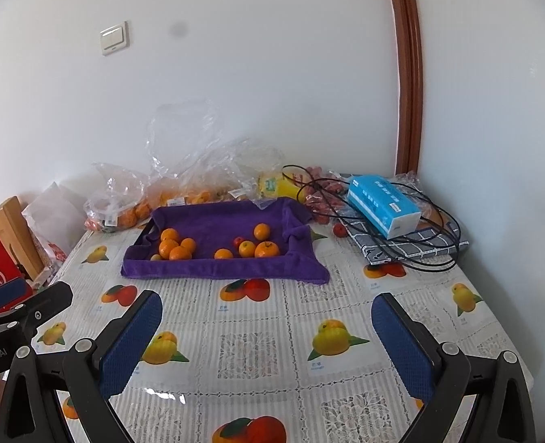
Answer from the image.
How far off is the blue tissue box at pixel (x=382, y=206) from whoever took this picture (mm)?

Looking through the camera, the blue tissue box at pixel (x=382, y=206) is about 447 millimeters away.

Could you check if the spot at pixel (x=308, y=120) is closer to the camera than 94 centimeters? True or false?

true

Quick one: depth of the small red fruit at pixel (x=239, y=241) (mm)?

In this image, the depth of the small red fruit at pixel (x=239, y=241) is roughly 475 millimeters.

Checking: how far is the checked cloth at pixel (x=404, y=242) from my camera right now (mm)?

Seen from the camera, the checked cloth at pixel (x=404, y=242) lies at a depth of 445 millimeters.

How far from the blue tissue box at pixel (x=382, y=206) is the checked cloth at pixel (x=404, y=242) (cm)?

The direct distance between the checked cloth at pixel (x=404, y=242) and the blue tissue box at pixel (x=382, y=206) works out to 8.7 centimeters.

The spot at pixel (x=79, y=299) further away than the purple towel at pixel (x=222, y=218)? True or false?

false

